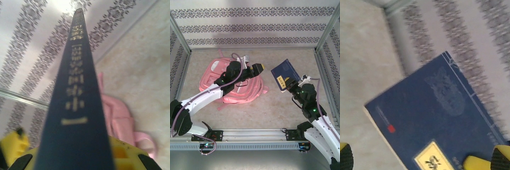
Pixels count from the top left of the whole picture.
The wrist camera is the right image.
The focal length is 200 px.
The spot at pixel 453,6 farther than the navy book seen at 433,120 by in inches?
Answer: Approximately 18 inches
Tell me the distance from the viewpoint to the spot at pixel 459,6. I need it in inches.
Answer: Approximately 26 inches
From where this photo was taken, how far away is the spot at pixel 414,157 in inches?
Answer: Approximately 8 inches
